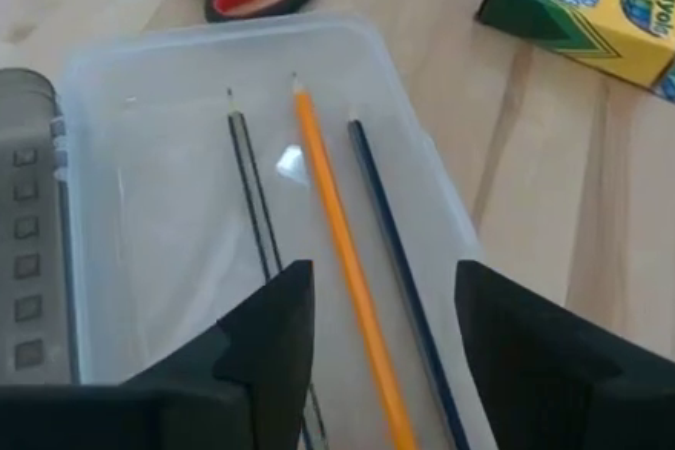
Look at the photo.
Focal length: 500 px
Prompt: Tell me the distance from the viewpoint to the orange pencil near x=316, y=155. A rough figure will do.
Response: Around 22 centimeters.

Prompt: how far left or right do the fingers have to go to be in line with the orange pencil near x=316, y=155
A rough figure will do.
Response: Left: 2 centimeters.

Prompt: fingertips to the dark pencil near x=358, y=134 under 30 centimeters? True or false?
Response: True.

